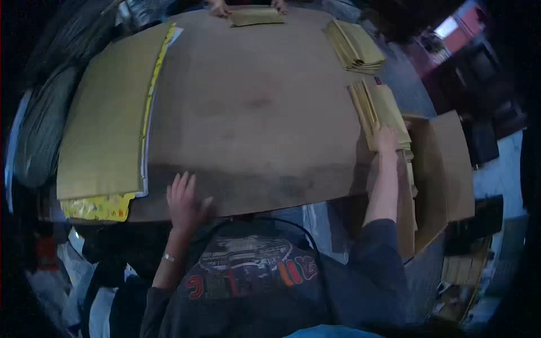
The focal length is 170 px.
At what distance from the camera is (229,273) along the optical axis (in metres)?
0.208

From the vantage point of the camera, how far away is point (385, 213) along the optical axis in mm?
326

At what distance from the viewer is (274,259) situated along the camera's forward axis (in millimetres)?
231

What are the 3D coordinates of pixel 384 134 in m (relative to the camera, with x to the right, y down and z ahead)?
(0.332, -0.102, 0.414)

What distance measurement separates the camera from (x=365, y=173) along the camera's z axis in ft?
1.606

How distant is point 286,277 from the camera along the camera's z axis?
199 millimetres

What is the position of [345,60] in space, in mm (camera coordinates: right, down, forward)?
(305, -441, 547)

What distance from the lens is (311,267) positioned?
0.700ft

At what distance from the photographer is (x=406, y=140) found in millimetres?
451

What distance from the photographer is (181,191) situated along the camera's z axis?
0.369m

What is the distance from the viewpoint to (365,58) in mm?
521

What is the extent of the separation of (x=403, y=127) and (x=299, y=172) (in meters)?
0.430

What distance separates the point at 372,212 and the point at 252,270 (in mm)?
301

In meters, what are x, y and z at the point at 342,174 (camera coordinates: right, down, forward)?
(0.214, 0.016, 0.482)
